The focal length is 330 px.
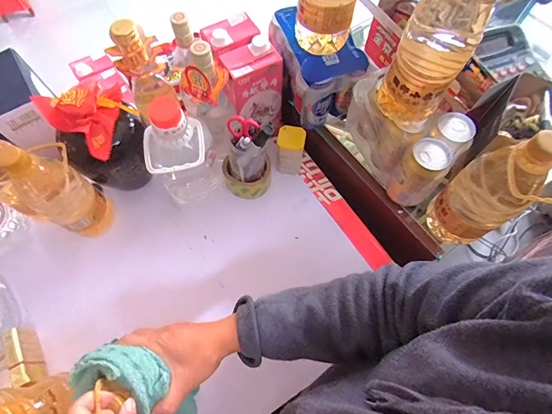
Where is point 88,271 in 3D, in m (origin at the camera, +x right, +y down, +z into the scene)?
(-0.344, 0.119, 0.612)

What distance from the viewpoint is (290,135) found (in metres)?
0.60

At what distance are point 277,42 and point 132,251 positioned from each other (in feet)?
1.52

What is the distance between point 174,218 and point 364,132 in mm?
377

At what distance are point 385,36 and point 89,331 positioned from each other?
0.76 m

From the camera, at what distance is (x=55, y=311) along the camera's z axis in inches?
22.82

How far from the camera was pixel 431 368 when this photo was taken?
0.23m

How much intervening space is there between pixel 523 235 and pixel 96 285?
1.75m

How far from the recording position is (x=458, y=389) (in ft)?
0.67

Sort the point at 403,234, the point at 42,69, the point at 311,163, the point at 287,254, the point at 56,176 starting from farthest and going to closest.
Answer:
the point at 42,69 → the point at 311,163 → the point at 287,254 → the point at 403,234 → the point at 56,176

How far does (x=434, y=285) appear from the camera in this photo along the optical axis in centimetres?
30.6

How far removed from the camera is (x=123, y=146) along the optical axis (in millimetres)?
566

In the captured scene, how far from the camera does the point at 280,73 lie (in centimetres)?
57.6

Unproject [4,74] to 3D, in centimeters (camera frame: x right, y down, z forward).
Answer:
(-53.0, -25.9, 64.9)

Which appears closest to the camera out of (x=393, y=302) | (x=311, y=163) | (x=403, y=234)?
(x=393, y=302)

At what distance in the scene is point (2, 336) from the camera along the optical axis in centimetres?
50.8

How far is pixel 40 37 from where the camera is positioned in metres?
1.99

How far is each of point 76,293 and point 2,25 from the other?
2415 millimetres

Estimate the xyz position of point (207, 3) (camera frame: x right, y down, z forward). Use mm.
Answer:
(-314, -928, 1520)

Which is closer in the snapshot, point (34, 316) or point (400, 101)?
point (400, 101)

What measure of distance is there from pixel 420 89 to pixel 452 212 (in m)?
0.18

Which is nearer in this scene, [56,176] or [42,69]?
[56,176]

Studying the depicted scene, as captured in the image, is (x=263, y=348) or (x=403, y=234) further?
(x=403, y=234)
